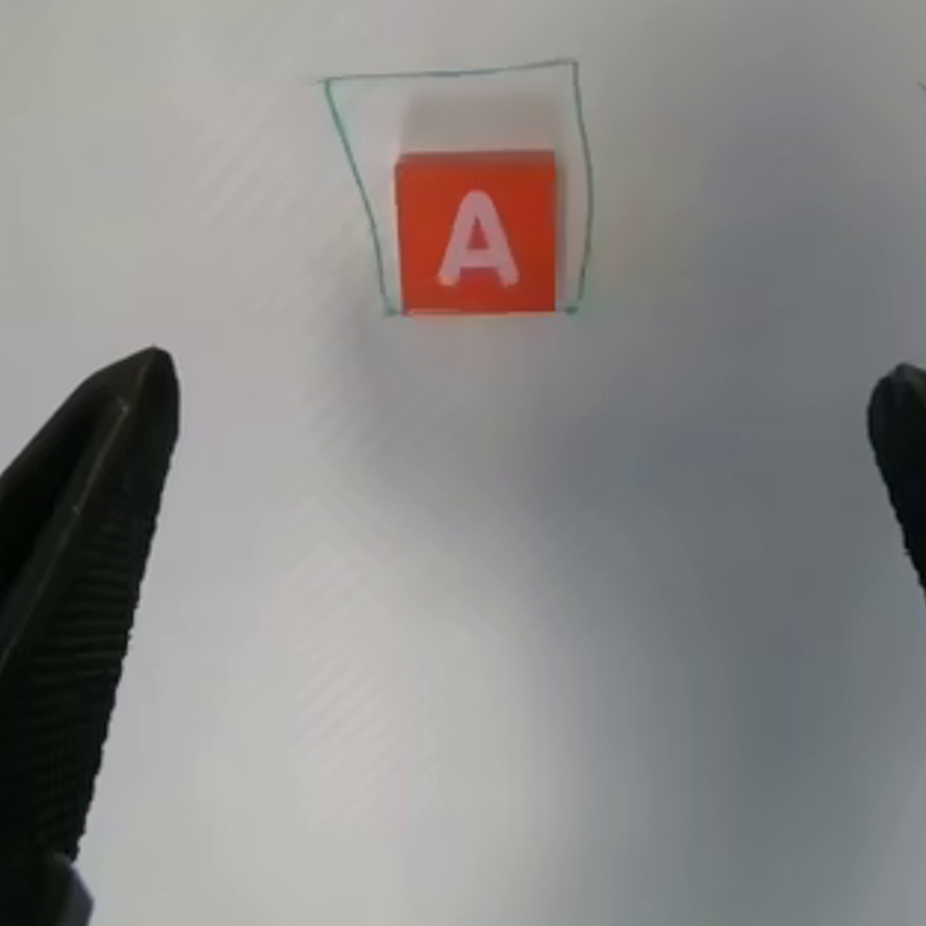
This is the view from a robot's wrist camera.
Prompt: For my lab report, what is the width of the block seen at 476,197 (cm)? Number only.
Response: 3.0

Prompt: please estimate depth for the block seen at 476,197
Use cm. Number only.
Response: 17.9

